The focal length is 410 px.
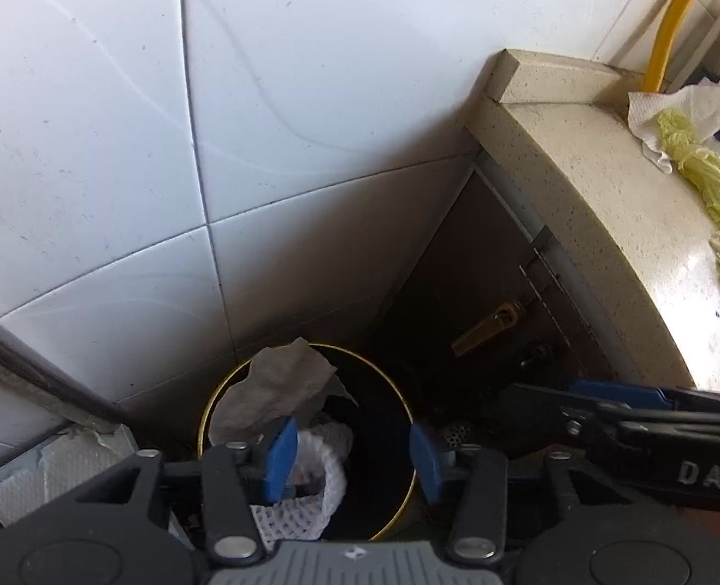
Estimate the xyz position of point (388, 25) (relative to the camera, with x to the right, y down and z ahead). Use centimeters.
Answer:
(1.5, -14.4, 18.5)

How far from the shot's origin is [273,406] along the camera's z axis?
0.44 metres

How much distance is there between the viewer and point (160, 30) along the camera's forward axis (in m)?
0.13

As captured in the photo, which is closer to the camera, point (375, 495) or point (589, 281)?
point (589, 281)

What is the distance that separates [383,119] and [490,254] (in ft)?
0.55

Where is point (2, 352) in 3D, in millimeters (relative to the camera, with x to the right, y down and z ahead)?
(-226, 31, 182)

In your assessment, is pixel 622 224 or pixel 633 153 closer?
pixel 622 224

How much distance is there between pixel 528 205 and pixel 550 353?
4.90 inches

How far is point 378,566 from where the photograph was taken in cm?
5.3

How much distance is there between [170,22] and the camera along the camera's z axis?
0.13m

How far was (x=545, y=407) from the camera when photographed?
134mm

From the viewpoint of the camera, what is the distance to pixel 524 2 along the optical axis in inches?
7.85

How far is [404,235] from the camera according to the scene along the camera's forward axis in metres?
0.42

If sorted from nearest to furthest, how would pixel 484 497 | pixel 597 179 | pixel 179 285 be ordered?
pixel 484 497
pixel 597 179
pixel 179 285

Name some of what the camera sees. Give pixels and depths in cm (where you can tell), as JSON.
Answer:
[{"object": "crumpled grey paper", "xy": [280, 390], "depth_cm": 43.6}, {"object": "speckled table", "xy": [619, 183], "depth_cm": 26.1}, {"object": "white foam net", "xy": [324, 497]}, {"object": "trash bin", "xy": [395, 390], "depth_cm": 43.3}, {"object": "white paper towel", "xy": [708, 108]}, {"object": "white tiled wall", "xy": [296, 117], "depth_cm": 21.8}]

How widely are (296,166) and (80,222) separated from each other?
0.14 meters

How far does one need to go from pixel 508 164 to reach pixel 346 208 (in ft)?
0.43

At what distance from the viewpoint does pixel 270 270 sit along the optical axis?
1.150ft
